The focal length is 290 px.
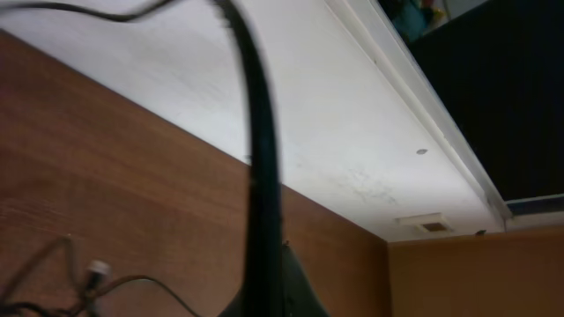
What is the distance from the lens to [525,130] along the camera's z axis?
83.0cm

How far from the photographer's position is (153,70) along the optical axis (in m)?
0.433

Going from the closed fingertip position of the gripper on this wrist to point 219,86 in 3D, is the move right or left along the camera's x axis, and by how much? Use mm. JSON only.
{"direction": "left", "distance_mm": 98}

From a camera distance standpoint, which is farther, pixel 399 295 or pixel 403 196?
pixel 399 295

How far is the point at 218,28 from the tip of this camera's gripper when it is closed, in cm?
34.0

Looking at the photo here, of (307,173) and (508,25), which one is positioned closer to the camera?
(307,173)

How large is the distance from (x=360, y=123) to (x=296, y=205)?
1.089 feet

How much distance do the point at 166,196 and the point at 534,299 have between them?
0.970 meters

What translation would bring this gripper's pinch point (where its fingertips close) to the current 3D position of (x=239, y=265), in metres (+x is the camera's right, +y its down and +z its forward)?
(-0.086, 0.179, 0.475)

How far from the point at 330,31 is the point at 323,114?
15.5 centimetres

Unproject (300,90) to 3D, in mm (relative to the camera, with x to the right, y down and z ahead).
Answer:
(28, -105, 438)

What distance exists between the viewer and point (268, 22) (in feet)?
1.131

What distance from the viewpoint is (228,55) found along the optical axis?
1.298 ft

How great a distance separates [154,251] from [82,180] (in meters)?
0.153

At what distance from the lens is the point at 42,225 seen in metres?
0.366

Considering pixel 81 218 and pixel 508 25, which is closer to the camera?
pixel 81 218

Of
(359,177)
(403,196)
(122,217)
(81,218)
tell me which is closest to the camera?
(81,218)

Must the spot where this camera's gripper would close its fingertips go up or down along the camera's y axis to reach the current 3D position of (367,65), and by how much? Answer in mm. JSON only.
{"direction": "up", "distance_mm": 160}

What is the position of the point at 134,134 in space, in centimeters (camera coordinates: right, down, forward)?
(-25.4, -4.3, 48.8)

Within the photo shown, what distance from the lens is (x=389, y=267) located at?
103.8cm

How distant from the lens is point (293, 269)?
2.99 inches

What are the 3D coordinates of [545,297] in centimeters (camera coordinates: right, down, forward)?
(69.5, 36.6, 75.3)

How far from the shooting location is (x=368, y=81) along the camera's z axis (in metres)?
0.407

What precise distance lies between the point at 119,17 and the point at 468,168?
67.3 cm

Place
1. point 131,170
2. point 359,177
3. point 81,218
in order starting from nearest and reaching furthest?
point 81,218
point 131,170
point 359,177

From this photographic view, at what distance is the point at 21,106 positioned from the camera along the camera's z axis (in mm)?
384

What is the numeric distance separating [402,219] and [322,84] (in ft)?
1.986
